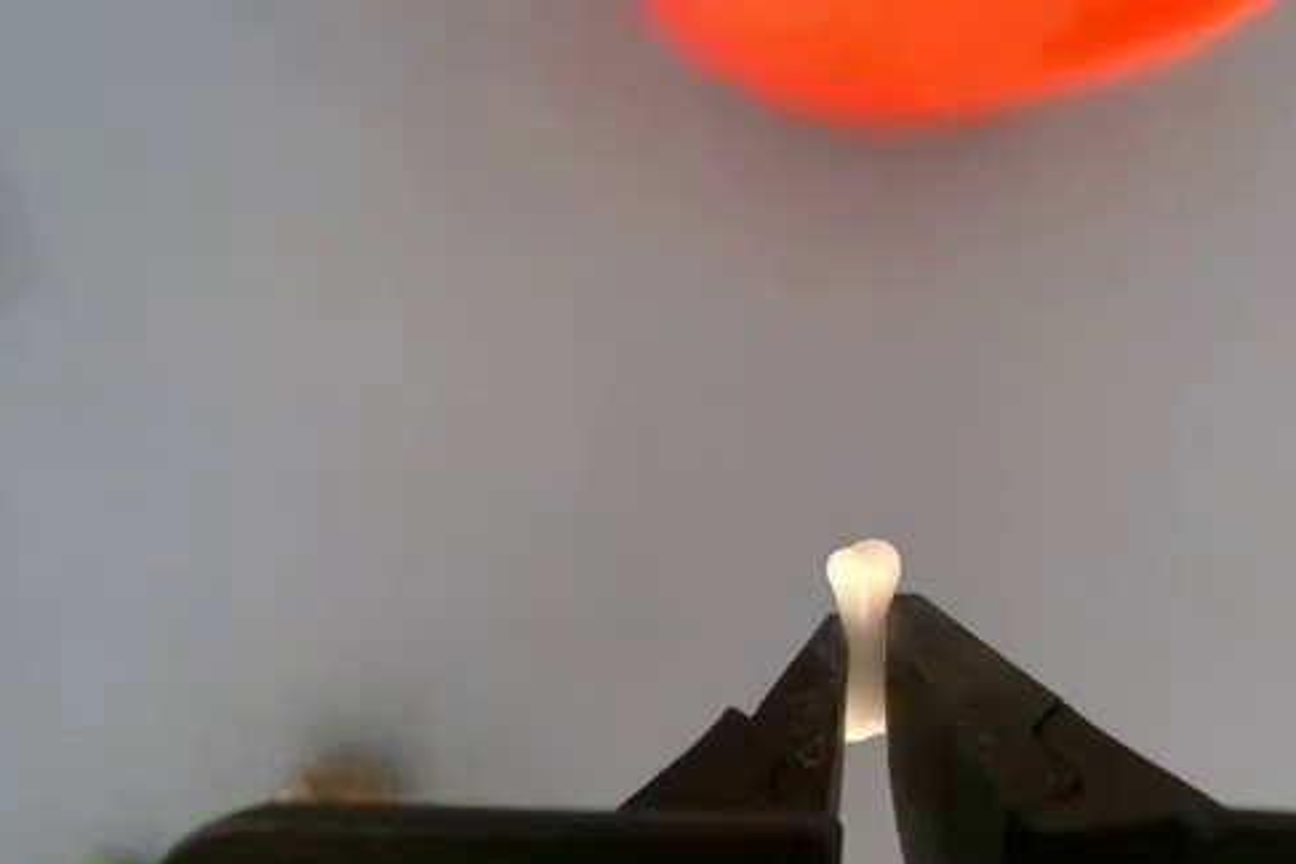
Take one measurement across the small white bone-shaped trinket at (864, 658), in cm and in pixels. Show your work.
True span ~ 2.3 cm
Opposite edges: (864, 542), (864, 742)
Span in the image = 742 - 542 = 200 px
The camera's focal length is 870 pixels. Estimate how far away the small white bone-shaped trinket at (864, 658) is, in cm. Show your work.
Depth = focal length * true span / span in the image = 870 * 2.3 / 200 = 10.0 cm
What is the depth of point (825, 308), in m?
0.139
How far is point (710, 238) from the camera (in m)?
0.136
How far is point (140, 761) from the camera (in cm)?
13.6
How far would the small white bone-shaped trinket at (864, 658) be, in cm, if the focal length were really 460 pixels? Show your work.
Depth = focal length * true span / span in the image = 460 * 2.3 / 200 = 5.3 cm
